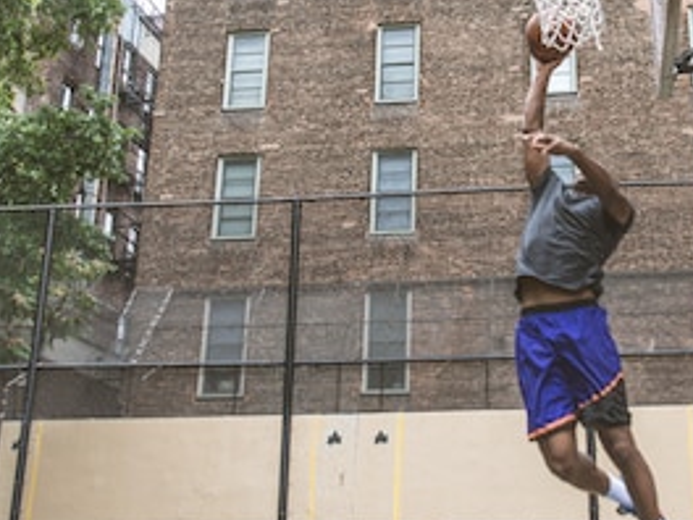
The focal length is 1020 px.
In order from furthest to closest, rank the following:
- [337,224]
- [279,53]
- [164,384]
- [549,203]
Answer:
[279,53], [337,224], [164,384], [549,203]

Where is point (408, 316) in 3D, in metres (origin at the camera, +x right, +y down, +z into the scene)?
(0.55, 0.49, 8.94)

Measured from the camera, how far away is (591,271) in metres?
4.30

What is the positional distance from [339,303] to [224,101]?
8995mm

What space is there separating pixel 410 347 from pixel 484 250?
6.61ft

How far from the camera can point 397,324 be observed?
29.6 ft

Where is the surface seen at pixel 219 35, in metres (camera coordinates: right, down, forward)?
(-2.20, -3.95, 18.29)

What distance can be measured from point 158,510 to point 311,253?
4.58 metres

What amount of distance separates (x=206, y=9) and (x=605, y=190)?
15335 mm

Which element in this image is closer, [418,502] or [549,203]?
[549,203]

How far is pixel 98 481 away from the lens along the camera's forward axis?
11093mm

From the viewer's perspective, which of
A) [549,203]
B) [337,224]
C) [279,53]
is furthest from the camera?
[279,53]

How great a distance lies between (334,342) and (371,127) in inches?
307

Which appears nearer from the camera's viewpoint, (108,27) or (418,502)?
(418,502)

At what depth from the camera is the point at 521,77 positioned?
16486mm

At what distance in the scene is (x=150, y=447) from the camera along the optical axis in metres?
11.6

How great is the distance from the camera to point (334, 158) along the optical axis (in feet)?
55.5

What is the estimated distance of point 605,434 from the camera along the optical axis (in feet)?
13.7

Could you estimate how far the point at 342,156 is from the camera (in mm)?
16882

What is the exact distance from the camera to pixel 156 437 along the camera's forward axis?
11538 mm

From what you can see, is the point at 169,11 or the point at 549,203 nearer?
the point at 549,203

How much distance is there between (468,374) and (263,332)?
2320 millimetres

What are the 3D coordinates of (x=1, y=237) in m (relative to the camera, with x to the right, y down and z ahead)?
(-3.25, -0.23, 10.40)
